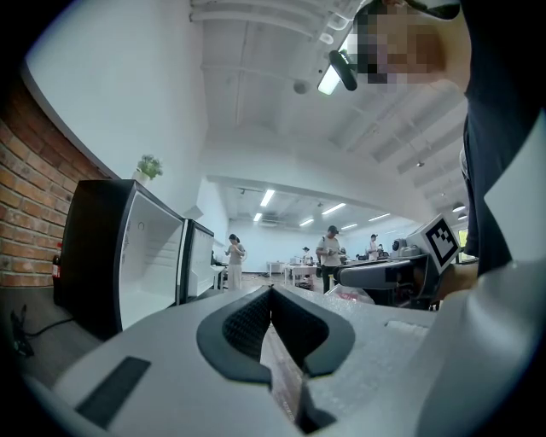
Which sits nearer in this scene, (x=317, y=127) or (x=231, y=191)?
(x=317, y=127)

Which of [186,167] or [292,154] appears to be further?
[292,154]

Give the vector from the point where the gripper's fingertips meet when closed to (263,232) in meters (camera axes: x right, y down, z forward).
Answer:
(-0.403, 0.501, 5.519)

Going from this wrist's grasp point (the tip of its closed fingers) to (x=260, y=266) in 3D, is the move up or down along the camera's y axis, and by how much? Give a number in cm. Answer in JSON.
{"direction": "down", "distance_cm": 195.9}

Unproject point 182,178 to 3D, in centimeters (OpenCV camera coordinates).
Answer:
(-107.8, -49.5, 132.4)

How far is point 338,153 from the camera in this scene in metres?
2.487

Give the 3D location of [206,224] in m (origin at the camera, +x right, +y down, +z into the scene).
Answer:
(-1.464, 0.089, 2.671)

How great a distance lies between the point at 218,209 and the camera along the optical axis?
3.783m

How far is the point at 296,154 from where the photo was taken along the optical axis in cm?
216.6

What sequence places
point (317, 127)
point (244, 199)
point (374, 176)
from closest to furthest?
point (317, 127)
point (374, 176)
point (244, 199)

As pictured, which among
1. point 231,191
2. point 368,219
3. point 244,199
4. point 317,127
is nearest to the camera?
point 317,127

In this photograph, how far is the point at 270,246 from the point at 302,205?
7.412ft

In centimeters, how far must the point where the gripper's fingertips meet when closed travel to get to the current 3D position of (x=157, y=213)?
58.3

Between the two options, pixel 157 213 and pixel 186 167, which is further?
pixel 186 167

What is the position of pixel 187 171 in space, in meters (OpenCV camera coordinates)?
(-1.093, -0.632, 1.428)

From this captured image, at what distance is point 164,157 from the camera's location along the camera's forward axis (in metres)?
0.908

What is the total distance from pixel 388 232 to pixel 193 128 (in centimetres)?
690.8

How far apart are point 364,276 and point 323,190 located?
224.7 centimetres

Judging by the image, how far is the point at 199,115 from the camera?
135.8 cm

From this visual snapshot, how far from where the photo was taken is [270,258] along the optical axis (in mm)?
5450

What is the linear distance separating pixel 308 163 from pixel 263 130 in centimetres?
105.0

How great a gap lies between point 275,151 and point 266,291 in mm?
2332

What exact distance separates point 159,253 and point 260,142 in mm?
2183

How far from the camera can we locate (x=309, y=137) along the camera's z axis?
2349 mm

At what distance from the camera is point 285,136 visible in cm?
220.2

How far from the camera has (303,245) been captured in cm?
565.7

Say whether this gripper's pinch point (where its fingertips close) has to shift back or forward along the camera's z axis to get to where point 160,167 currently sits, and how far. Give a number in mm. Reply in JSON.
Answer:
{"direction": "forward", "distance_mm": 442}
